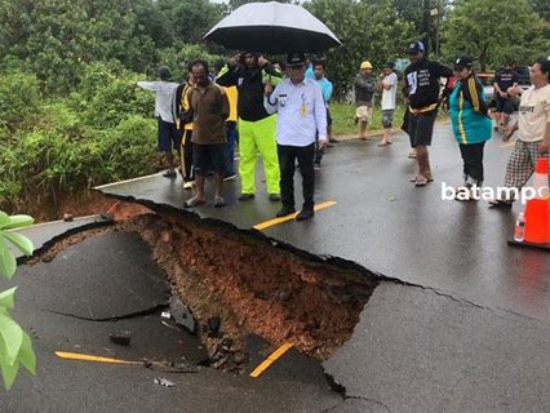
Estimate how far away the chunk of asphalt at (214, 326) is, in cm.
594.5
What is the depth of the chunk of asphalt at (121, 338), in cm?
535.9
